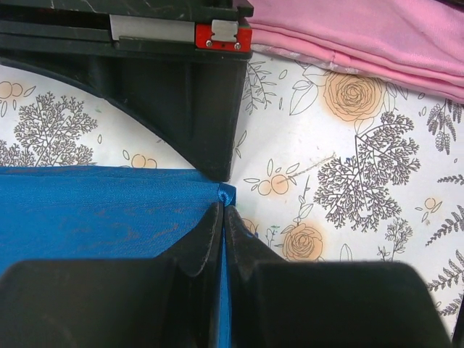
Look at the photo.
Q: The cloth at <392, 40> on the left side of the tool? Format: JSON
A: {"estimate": false}
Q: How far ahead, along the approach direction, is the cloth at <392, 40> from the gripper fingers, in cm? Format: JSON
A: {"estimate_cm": 8.9}
